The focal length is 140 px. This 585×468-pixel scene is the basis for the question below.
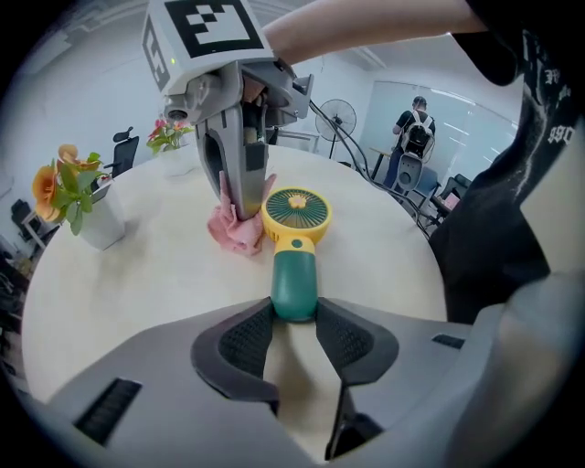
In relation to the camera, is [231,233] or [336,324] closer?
[336,324]

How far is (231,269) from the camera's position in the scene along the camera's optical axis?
0.133m

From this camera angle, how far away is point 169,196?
21.5cm

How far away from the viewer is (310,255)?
0.122 m

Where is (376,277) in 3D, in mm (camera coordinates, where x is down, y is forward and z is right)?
(52, 144, 98)

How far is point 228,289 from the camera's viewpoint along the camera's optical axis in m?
0.117

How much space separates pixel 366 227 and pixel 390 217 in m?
0.089

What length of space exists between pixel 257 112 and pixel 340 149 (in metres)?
4.111

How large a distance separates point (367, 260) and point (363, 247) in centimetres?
2.3

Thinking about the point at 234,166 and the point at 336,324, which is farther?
the point at 234,166

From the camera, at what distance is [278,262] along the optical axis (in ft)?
0.390

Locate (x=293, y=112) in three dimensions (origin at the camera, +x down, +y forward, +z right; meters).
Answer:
(-0.140, 0.132, 0.002)

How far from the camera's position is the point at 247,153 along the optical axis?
100 millimetres

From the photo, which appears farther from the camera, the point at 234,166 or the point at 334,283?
the point at 334,283

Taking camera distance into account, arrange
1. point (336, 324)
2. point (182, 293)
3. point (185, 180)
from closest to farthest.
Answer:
point (336, 324)
point (182, 293)
point (185, 180)

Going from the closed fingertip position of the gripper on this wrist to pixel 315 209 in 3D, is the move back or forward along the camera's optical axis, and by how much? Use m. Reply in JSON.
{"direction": "forward", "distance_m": 0.031}

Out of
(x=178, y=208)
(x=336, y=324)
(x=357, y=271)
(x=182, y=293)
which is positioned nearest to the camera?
(x=336, y=324)

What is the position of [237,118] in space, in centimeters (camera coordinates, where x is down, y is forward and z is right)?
(-8.4, 8.0, -4.0)

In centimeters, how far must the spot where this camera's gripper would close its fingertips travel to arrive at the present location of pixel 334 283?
4.3

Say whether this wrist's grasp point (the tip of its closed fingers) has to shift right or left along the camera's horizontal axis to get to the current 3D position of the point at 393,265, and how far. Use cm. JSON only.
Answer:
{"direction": "right", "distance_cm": 12.7}

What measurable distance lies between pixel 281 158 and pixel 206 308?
0.470m

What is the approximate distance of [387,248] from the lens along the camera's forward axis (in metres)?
0.182

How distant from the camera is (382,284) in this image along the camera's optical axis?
0.138 meters

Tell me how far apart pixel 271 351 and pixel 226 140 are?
0.171m

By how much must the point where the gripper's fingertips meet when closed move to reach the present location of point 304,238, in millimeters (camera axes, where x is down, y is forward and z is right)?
(-49, 19, 4)

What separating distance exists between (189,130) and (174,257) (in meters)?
0.345

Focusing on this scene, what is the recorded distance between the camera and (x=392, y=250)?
179mm
